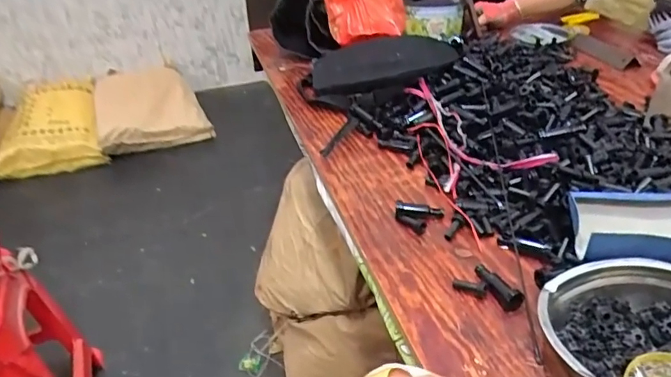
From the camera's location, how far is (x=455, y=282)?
2.000 ft

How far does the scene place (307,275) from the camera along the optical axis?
106.3 centimetres

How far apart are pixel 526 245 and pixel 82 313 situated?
1.723m

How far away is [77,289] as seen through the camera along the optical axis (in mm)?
1890

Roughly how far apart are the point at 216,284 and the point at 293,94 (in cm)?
101.9

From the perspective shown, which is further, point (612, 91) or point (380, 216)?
point (612, 91)

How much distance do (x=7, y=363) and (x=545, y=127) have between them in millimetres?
1111

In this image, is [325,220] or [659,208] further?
[325,220]

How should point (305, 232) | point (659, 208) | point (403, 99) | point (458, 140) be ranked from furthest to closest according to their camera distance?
point (305, 232), point (403, 99), point (458, 140), point (659, 208)

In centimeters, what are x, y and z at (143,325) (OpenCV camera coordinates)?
(-67.9, 48.5, 180.2)

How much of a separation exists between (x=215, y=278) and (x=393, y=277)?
1.375 m

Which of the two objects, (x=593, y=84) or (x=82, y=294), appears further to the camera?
(x=82, y=294)

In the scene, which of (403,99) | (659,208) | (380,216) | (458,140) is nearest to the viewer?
(659,208)

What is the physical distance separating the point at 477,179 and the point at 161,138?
2.320 meters

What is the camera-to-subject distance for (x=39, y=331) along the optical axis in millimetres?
1430

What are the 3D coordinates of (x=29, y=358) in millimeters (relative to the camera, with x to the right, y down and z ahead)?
(-635, 352, 1058)

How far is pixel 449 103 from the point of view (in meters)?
0.896

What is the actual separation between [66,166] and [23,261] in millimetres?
1410

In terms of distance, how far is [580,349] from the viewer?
49.0cm

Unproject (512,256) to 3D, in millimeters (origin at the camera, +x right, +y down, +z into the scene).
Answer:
(224, 86, 647)

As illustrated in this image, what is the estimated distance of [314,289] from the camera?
41.45 inches

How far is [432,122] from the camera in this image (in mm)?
867

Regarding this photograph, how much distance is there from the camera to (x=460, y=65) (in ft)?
3.175
